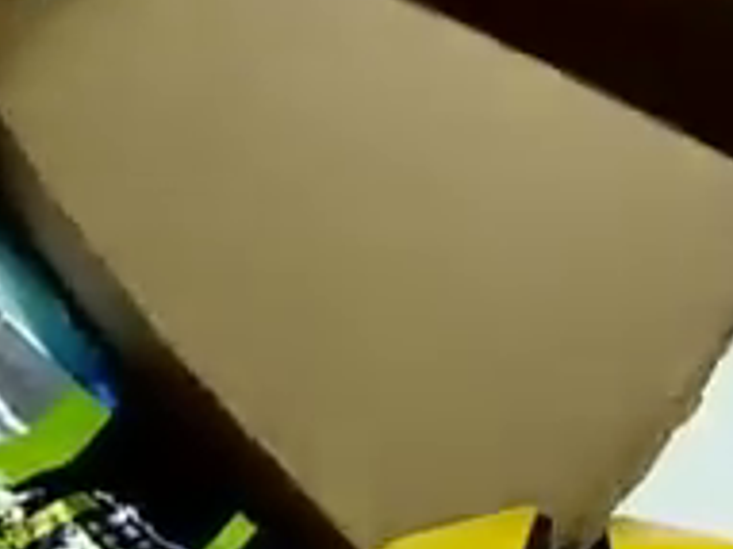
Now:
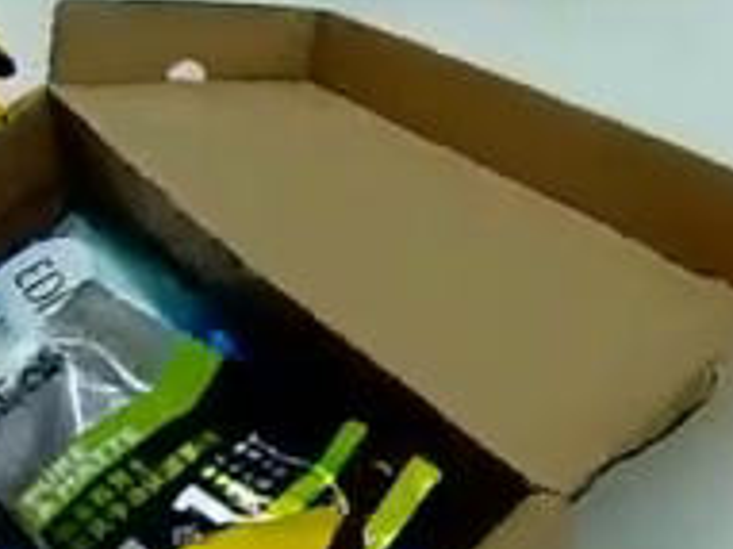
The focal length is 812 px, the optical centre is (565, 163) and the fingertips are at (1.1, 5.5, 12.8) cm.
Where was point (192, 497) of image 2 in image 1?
out of view
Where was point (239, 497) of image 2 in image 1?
out of view
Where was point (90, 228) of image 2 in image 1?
out of view
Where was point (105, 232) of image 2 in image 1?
[1, 243]
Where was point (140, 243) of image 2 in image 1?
[35, 266]
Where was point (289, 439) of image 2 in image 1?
[169, 523]
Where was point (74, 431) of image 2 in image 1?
out of view
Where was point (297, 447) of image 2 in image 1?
[177, 533]
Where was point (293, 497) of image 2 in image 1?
out of view
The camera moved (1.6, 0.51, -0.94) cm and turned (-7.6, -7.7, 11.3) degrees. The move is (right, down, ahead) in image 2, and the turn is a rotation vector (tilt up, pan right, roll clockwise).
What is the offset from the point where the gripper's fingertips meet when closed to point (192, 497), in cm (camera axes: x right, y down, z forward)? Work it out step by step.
In image 1: out of view, so can't triangulate
Depth by eye ≈ 16.5 cm
Right of the camera ≈ -8.8 cm
Down from the camera ≈ 7.9 cm
From the fingertips = (right, down, depth) - fingertips = (-8.8, 7.9, 16.5) - (1.1, 5.5, 12.8) = (-9.9, 2.4, 3.7) cm
Between the fingers? no
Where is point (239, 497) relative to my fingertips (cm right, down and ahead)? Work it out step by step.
In image 1: out of view, so can't triangulate
Depth by eye ≈ 16.6 cm
Right of the camera ≈ -7.6 cm
Down from the camera ≈ 7.8 cm
From the fingertips = (right, down, depth) - fingertips = (-7.6, 7.8, 16.6) - (1.1, 5.5, 12.8) = (-8.7, 2.3, 3.8) cm
Between the fingers? no
